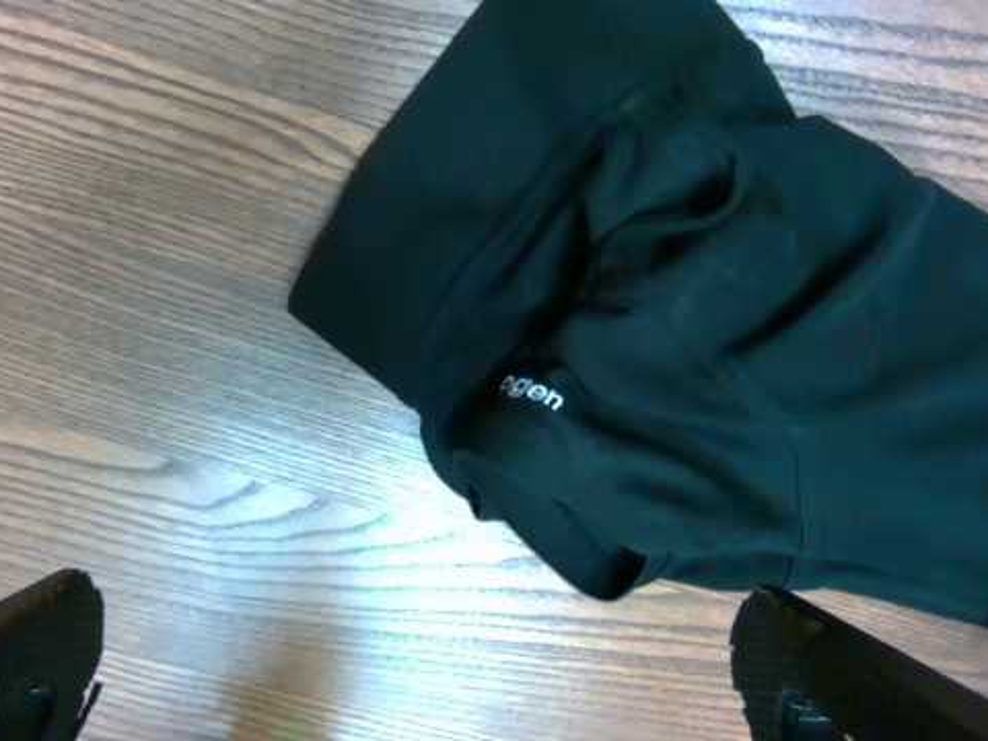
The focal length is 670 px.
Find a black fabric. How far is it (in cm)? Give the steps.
Pixel: (723, 346)
Endpoints: (602, 597), (907, 170)
Span in the image = √((907 - 602)² + (597 - 170)²) = 525 px
Physical span ≈ 21.2 cm
Distance from the camera = focal length · physical span / span in the image = 670 · 21.2 / 525 = 27.1 cm
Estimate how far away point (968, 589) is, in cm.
30.9
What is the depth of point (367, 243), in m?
0.266
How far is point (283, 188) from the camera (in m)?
0.259
